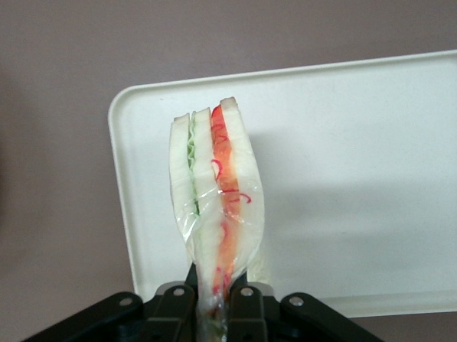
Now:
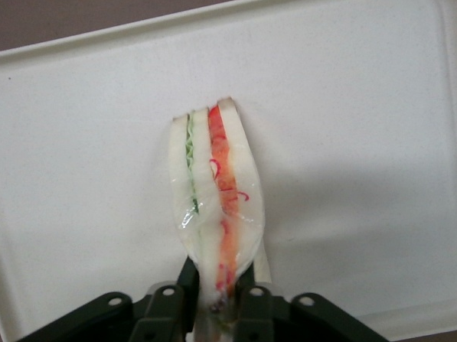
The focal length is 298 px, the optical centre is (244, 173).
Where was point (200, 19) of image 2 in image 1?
[300, 72]
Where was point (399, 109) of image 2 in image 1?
[433, 148]
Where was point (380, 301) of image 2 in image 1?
[402, 285]
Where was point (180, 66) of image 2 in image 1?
[281, 102]
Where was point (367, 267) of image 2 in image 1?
[396, 258]
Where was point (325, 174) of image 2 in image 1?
[374, 188]
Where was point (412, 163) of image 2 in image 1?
[438, 187]
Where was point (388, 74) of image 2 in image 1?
[428, 123]
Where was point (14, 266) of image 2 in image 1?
[145, 229]
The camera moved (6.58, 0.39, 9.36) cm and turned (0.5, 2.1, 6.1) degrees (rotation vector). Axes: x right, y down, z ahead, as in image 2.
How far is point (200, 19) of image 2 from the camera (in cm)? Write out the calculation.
In image 1: (300, 72)
Lens distortion: small
Corrected for the turn = (300, 72) rotated by (-0.5, -2.1, -6.1) degrees = (278, 71)
Parallax in x = 278 - 200 = 78 px
Pixels from centre = 278 - 244 = 34 px
Depth = (focal length × move right - pixels from centre × move ahead) / parallax = (298 × 6.58 - 34 × 9.36) / 78 = (1960.84 - 318.24) / 78 = 1642.6 / 78 = 21.1 cm
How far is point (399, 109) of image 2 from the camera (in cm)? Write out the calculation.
In image 1: (433, 148)
Lens distortion: small
Corrected for the turn = (433, 148) rotated by (-0.5, -2.1, -6.1) degrees = (414, 132)
Parallax in y = 132 - 109 = 23 px
Pixels from centre = 132 - 173 = -41 px
Depth = (focal length × move down - pixels from centre × move ahead) / parallax = (298 × 0.39 - (-41) × 9.36) / 23 = (116.22 - (-383.76)) / 23 = 499.98 / 23 = 21.7 cm
